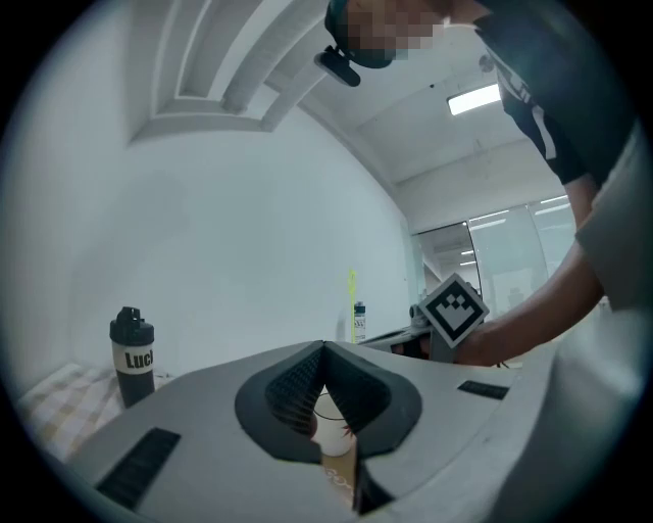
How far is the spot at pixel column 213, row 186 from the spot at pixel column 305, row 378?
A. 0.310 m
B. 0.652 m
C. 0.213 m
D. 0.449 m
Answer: B
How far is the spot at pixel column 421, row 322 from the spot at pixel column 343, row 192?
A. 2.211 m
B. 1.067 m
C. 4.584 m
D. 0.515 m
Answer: B
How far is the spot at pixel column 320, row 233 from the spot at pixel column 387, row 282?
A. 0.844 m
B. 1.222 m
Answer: A
